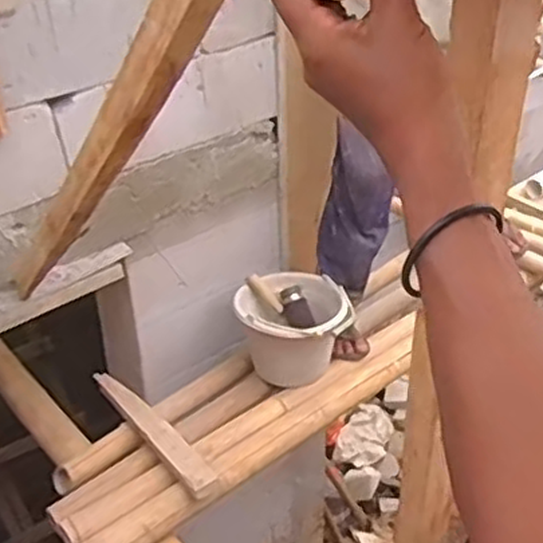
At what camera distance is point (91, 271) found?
172.2 centimetres

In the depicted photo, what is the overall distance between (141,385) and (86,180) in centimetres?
89.5

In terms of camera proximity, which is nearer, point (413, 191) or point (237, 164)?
point (413, 191)

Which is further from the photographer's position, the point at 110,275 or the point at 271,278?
the point at 271,278

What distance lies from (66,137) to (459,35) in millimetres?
1254

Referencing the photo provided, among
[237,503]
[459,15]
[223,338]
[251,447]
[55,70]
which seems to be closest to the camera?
[459,15]

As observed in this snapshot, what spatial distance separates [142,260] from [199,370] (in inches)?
13.44

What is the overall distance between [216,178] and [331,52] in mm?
1496

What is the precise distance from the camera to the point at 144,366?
6.208ft

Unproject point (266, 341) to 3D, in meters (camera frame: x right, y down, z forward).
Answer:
(-0.010, 0.176, 1.938)

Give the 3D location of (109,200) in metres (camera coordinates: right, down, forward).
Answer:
(-0.343, -0.153, 1.684)

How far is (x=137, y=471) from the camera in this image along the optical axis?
167.6 cm

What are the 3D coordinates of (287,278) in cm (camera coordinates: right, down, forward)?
(4.6, 1.7, 203.4)

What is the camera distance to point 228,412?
1836 millimetres

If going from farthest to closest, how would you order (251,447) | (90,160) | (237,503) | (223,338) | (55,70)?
(237,503) > (223,338) > (251,447) > (55,70) > (90,160)

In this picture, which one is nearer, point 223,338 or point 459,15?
point 459,15

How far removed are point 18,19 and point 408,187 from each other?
1.231m

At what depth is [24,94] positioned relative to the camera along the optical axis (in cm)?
148.5

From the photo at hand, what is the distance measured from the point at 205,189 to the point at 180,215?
0.292 feet

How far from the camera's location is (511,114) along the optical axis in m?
0.490

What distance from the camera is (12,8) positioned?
1.400 metres

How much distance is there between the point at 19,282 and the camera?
5.297 ft

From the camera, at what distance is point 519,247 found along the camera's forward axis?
88.60 inches
